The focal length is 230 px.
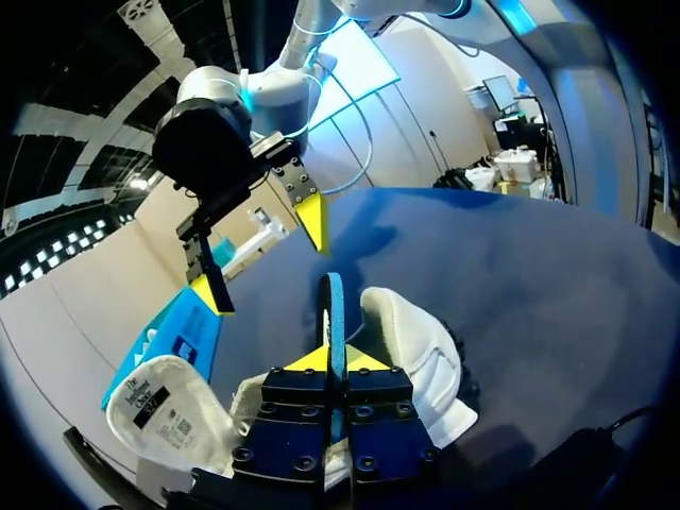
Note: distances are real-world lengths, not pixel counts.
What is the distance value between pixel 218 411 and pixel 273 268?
58.0 centimetres

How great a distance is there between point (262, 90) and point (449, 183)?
7.153 ft

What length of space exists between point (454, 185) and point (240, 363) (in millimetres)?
2266

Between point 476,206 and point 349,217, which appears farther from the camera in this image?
point 349,217

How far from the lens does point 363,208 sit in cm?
64.0

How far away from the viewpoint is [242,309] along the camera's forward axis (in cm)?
53.8

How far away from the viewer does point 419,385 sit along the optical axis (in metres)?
0.091

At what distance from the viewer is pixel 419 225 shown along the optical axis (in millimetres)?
390

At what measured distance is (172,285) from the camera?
206.9cm

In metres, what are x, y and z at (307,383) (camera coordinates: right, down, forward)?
(-0.012, 0.047, 0.077)

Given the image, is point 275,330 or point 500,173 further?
point 500,173

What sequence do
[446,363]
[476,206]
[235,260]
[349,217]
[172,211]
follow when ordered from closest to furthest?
[446,363] < [476,206] < [349,217] < [235,260] < [172,211]

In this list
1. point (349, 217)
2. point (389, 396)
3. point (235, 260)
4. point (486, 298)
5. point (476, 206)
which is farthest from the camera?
point (235, 260)

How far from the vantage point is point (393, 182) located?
2096mm

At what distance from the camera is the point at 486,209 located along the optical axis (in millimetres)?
307

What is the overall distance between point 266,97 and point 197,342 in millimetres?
480

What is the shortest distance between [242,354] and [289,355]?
0.130m

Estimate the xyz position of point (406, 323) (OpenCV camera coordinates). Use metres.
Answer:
(0.032, 0.029, 0.098)

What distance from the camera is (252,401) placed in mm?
111

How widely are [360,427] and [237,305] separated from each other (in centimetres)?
60.8

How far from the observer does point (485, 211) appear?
0.999ft

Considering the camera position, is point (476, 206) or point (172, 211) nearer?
point (476, 206)

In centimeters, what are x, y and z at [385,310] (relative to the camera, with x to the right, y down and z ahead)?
(2.2, 2.4, 10.4)
